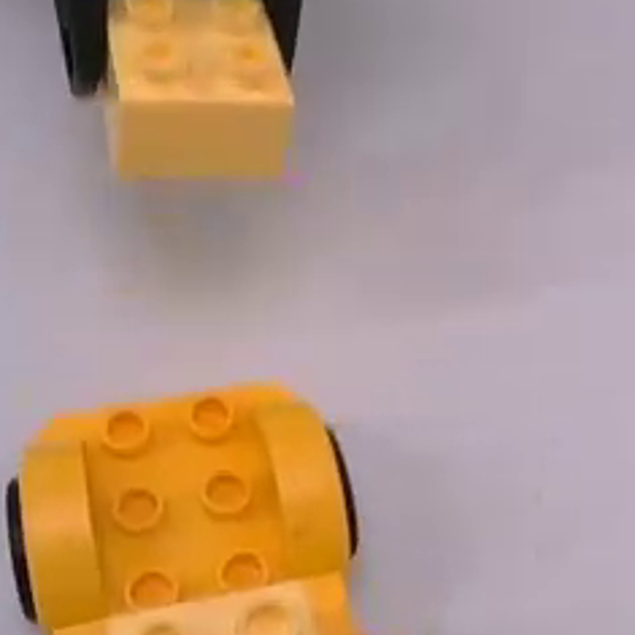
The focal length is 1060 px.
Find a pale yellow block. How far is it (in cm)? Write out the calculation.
Location: (204, 144)
Edges: (112, 82), (290, 82)
Span in the image = 290 - 112 = 178 px
Actual span ≈ 3.2 cm
Depth = focal length · actual span / span in the image = 1060 · 3.2 / 178 = 19.1 cm
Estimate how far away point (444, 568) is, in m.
0.211
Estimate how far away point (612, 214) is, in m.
0.267
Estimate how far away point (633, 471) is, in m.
0.227
